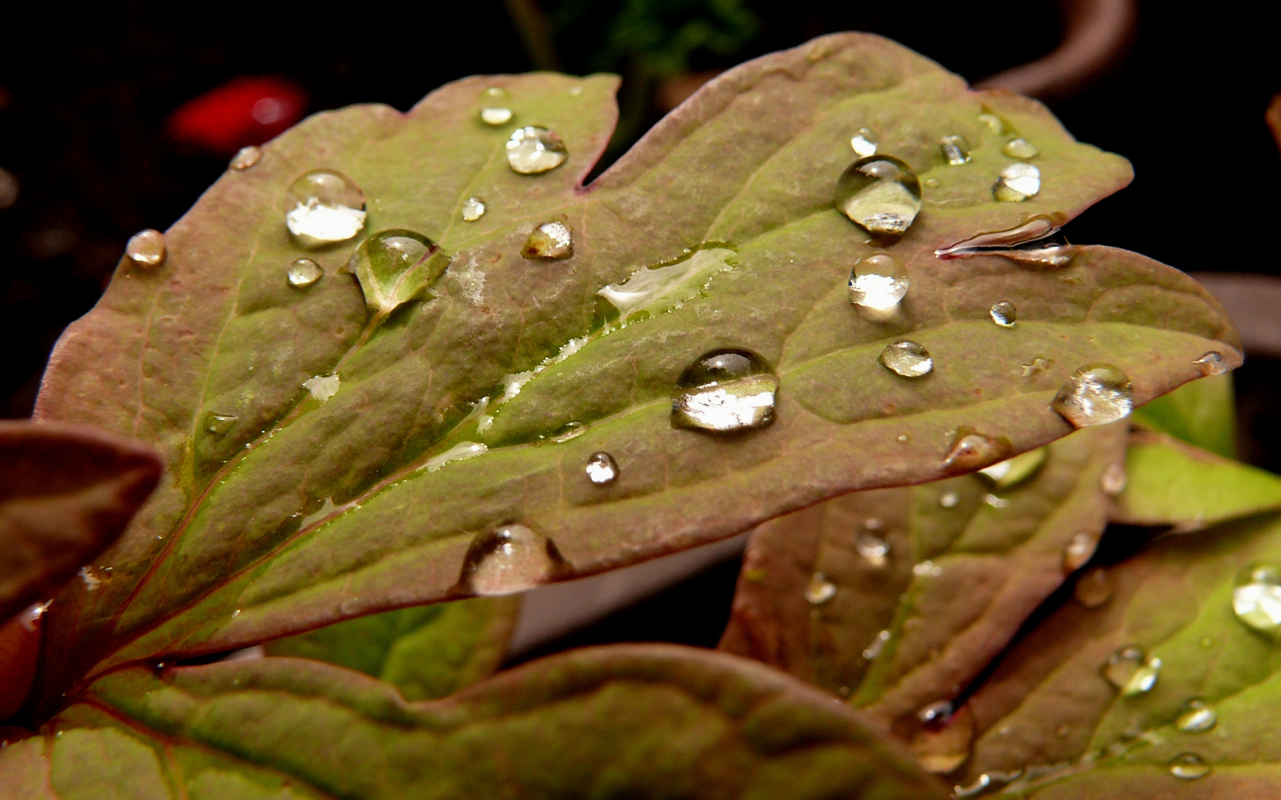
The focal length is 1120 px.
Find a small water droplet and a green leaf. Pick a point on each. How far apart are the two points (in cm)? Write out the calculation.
Small water droplet: pixel (510, 561), depth ≈ 5.3 cm
Green leaf: pixel (557, 348), depth ≈ 5.9 cm
Gap in the image plane ≈ 1.1 cm
Depth gap = 5.9 − 5.3 = 0.6 cm
Straight-line distance = √(gap in the image plane² + depth gap²) = √(1.1² + 0.6²) = 1.3 cm
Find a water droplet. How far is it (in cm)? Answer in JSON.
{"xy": [725, 392], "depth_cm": 5.5}
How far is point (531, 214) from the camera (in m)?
0.062
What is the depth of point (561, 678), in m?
0.047
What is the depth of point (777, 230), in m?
0.060
